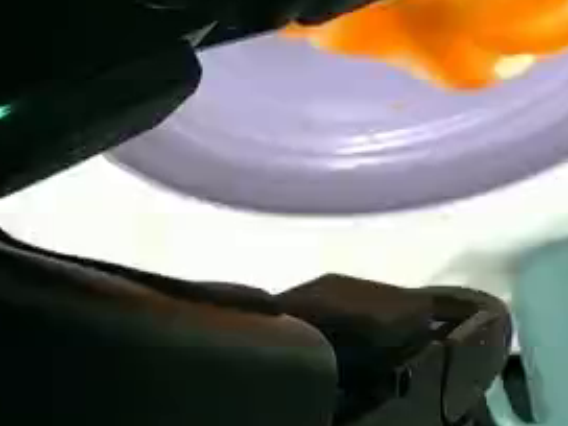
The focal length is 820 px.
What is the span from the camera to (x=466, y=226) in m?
0.389

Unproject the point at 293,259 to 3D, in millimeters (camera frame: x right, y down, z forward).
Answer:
(5, 22, 393)

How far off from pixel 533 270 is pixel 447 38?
264mm

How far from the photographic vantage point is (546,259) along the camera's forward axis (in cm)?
42.5

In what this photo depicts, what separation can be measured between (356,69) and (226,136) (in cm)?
4.9

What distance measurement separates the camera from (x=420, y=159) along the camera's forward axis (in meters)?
0.303

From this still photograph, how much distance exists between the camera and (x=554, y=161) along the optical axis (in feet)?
0.960

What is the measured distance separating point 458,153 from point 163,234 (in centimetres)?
13.0

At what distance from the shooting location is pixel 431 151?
0.302m

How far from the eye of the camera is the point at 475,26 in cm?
18.9

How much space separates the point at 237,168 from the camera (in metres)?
0.285

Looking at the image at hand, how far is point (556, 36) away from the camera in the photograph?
191 millimetres

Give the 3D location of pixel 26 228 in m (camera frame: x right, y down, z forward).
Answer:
(-0.101, 0.006, 0.334)

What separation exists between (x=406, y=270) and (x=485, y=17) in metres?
0.251

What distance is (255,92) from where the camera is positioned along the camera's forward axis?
0.267 m

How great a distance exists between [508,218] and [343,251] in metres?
0.080

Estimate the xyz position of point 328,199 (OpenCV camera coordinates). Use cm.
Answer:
(1.7, -0.5, 30.1)
